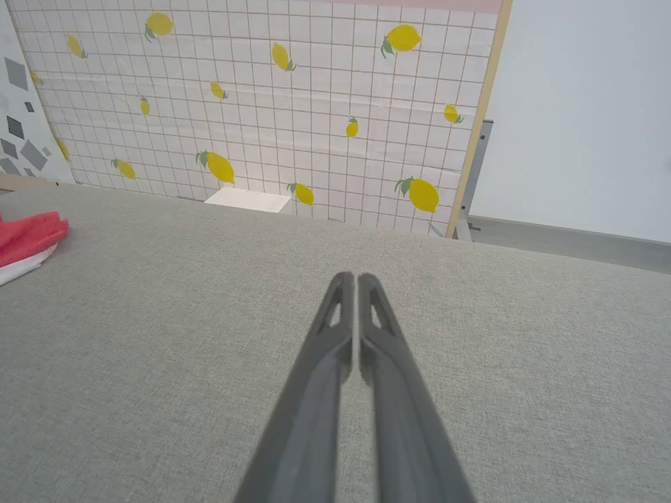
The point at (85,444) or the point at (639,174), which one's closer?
The point at (85,444) is nearer the lens.
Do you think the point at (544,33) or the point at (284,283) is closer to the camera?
The point at (284,283).
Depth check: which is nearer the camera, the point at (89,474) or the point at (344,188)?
The point at (89,474) is nearer the lens.
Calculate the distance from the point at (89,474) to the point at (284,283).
About 19.5 cm.
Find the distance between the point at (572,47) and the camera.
Around 79.4 cm.
